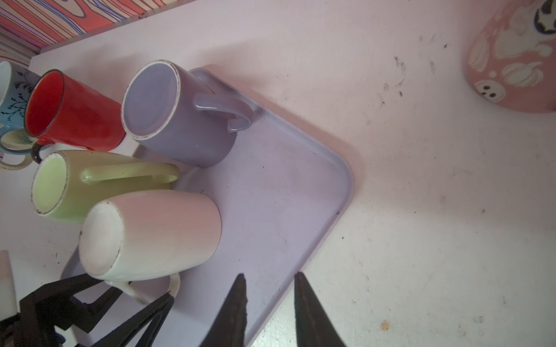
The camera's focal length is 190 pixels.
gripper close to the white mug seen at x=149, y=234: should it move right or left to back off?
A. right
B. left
A. right
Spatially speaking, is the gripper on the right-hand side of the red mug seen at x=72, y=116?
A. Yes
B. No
A. Yes
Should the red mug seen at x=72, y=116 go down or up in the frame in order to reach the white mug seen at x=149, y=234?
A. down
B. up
A. down
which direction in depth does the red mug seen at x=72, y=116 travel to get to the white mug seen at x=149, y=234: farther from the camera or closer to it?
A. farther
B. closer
B. closer
